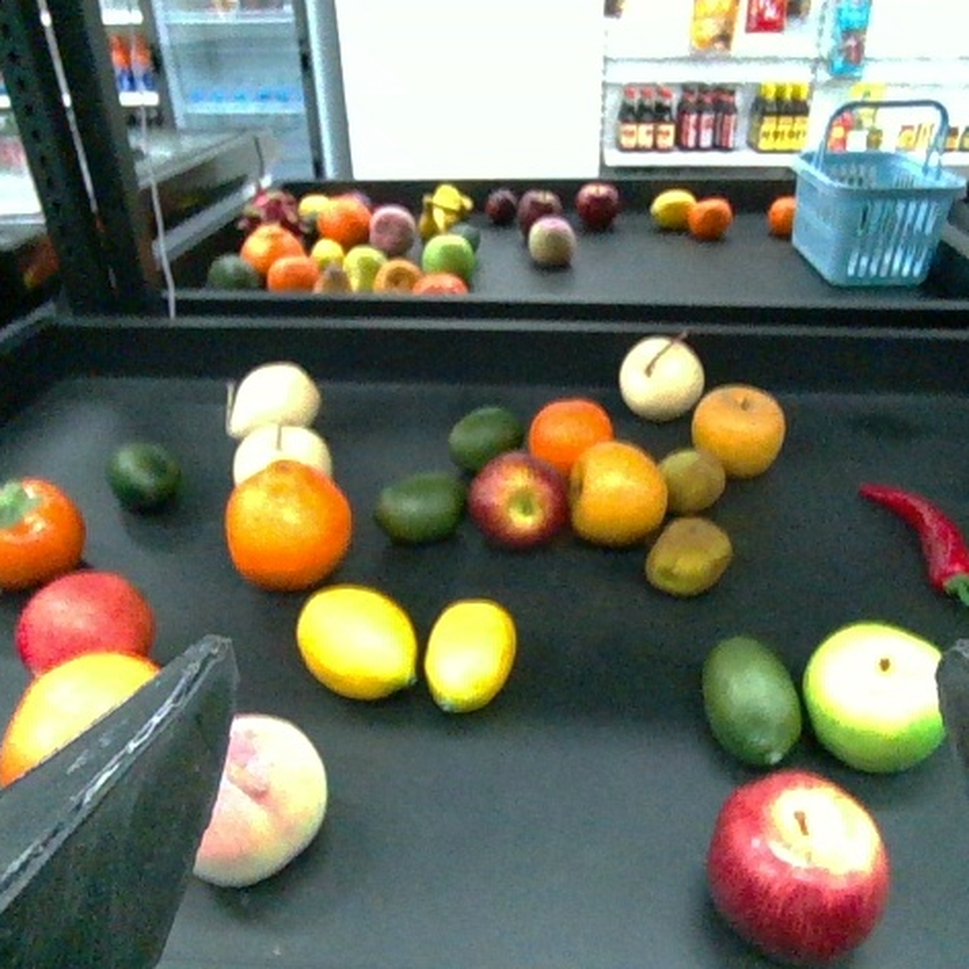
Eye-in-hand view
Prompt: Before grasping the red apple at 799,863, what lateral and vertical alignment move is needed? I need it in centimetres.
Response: The move is 11.9 cm right and 25.9 cm down.

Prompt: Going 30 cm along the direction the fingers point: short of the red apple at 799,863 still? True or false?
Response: False.

